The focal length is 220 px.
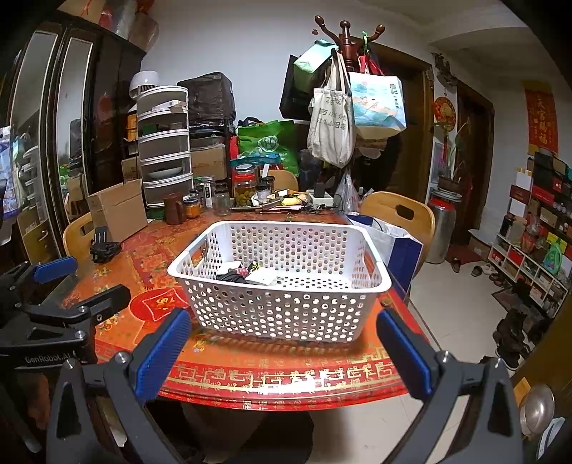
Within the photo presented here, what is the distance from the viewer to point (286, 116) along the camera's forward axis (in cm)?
122.2

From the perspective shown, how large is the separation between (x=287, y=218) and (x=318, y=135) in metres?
0.587

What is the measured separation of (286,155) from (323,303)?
1.461 metres

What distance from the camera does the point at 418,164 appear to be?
2091 millimetres

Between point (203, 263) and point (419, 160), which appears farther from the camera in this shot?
point (419, 160)

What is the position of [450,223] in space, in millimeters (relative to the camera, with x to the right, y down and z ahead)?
(1868, -240, 1952)

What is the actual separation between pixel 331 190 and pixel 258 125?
73.3 cm

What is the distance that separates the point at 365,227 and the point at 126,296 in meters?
0.846

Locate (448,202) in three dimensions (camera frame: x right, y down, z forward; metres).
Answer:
(1.895, -0.486, 1.987)

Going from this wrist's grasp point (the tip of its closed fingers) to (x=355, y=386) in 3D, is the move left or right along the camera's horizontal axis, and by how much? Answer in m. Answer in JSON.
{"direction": "right", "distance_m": 0.105}

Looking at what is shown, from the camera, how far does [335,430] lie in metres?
0.739

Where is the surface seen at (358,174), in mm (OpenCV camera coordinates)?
(483, -459, 1336)

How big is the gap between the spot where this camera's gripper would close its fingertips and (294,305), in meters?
0.168

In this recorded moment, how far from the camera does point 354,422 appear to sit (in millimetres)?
771

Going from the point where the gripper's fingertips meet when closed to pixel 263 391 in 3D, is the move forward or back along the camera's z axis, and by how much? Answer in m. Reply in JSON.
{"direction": "forward", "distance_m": 0.136}

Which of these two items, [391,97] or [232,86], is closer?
[391,97]

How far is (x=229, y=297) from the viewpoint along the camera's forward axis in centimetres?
29.9

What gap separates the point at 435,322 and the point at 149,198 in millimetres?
2053

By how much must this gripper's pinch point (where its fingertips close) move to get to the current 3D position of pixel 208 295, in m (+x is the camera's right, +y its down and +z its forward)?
(-0.111, 0.037, 0.172)

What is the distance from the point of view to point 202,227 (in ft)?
2.798

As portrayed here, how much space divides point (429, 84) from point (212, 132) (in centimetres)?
238.6

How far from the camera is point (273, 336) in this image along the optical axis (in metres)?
0.339

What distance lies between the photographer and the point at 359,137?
112.1cm

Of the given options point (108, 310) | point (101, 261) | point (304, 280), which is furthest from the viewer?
point (101, 261)

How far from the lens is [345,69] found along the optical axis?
3.114 feet

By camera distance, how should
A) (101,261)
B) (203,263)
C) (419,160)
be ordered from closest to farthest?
1. (203,263)
2. (101,261)
3. (419,160)
